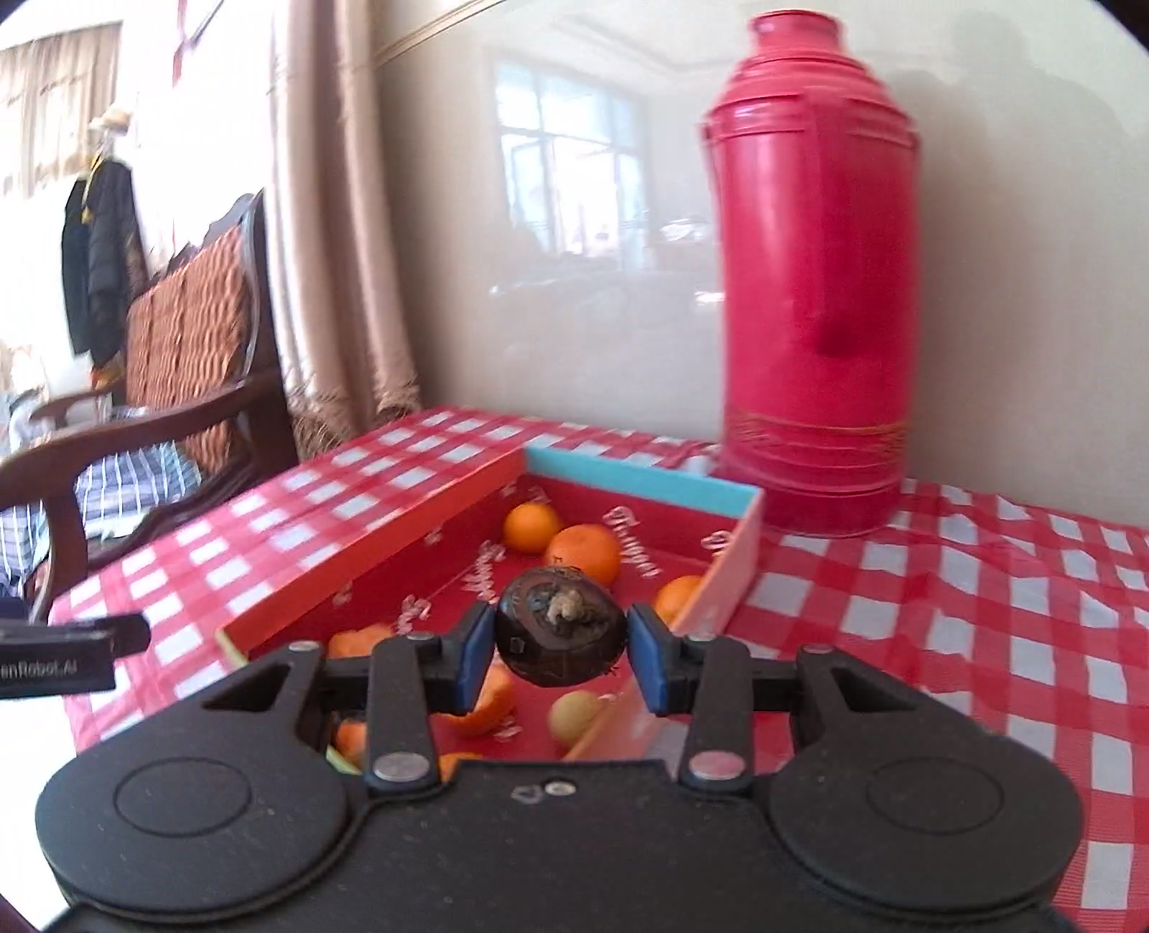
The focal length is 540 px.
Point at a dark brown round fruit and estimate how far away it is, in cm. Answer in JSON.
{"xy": [561, 636], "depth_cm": 11.6}
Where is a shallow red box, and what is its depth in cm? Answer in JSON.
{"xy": [373, 542], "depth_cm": 27.2}
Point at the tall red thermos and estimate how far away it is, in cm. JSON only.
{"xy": [815, 324], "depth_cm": 27.2}
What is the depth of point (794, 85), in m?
0.220
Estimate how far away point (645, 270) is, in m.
0.496
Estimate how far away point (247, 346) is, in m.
0.752
